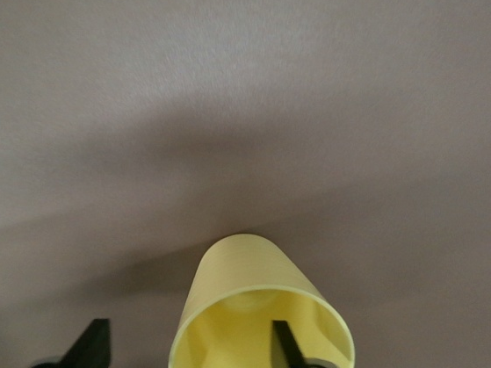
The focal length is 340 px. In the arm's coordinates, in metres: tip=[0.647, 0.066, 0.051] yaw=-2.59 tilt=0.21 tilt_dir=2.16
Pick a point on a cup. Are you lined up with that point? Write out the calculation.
Cup: at (245, 277)
Spot straight below the gripper: (191, 331)
Error right in the picture ≈ 0.024 m
Error up in the picture ≈ 0.037 m
Picture right, in the arm's axes = (cos(yaw), sin(yaw)) = (cos(-2.59), sin(-2.59)) = (-0.852, -0.524)
Picture up, in the arm's axes = (-sin(yaw), cos(yaw)) = (0.524, -0.852)
Move = error right * picture right + error up * picture up = 0.024 * (-0.852, -0.524) + 0.037 * (0.524, -0.852) = (-0.001, -0.044) m
Target = tip + move = (0.647, 0.066) + (-0.001, -0.044) = (0.646, 0.022) m
Distance to move = sqrt((-0.001)^2 + (-0.044)^2) = 0.044 m
Lined up (within 0.02 m)? 0.044 >= 0.02, so no
